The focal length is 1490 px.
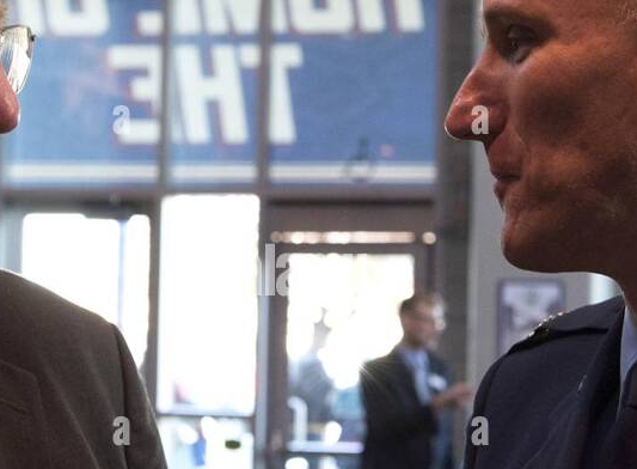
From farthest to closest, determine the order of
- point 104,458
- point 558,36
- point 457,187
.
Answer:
point 457,187, point 104,458, point 558,36

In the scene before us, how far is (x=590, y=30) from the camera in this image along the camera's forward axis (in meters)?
1.41

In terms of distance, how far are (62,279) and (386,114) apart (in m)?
2.80

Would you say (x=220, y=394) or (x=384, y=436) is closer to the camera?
(x=384, y=436)

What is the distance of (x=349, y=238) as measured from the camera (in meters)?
11.0

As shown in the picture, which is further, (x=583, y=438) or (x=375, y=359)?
(x=375, y=359)

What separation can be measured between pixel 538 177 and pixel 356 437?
9.41 metres

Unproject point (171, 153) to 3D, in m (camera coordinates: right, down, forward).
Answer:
(-1.11, -0.61, 11.28)

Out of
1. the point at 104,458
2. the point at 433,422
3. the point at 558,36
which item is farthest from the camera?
the point at 433,422

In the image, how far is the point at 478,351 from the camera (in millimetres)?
9935

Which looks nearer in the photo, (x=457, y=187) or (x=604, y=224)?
(x=604, y=224)

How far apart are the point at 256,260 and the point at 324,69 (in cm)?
150

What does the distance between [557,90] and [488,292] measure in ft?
27.7

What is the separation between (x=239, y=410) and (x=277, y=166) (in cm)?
183

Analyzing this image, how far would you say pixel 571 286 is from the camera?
9.44 m

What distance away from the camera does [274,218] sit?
11099 millimetres

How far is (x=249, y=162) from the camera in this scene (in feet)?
36.8

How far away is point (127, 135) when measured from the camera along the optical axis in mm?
11316

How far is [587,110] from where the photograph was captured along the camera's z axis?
1.42 meters

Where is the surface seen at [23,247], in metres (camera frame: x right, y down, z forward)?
(-2.28, 0.10, 11.46)

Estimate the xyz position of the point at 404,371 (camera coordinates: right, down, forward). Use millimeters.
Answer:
(500, 796, 8621)

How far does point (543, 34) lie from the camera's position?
4.68 feet

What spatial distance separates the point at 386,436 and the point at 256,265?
9.34ft
